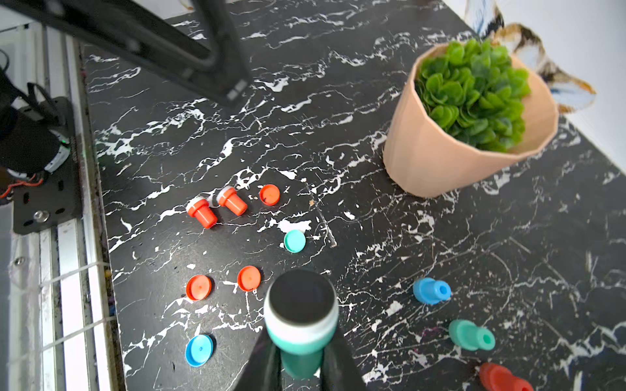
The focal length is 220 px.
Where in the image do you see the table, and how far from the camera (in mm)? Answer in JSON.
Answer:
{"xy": [440, 237], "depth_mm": 280}

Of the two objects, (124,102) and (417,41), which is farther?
(417,41)

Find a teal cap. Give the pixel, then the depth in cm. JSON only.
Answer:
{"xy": [294, 241], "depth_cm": 26.9}

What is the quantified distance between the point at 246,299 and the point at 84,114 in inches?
14.82

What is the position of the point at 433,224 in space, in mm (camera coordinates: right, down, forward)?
(170, 33, 285)

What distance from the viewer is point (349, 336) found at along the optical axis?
0.08 metres

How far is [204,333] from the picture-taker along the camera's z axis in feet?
0.77

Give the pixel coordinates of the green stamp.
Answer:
(302, 318)

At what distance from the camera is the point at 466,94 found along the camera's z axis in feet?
0.68

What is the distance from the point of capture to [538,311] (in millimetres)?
252

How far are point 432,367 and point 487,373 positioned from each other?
0.164 feet

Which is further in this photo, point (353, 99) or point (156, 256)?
point (353, 99)

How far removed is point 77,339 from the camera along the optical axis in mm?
232

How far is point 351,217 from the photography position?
0.29 m

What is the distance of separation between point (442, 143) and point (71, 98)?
20.78 inches

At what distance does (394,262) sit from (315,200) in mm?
121

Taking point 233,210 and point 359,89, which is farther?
point 359,89

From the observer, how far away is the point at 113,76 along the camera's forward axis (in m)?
0.36

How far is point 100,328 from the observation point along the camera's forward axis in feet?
0.77

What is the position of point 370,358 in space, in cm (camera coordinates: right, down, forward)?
(7.0, 15.8, 23.0)
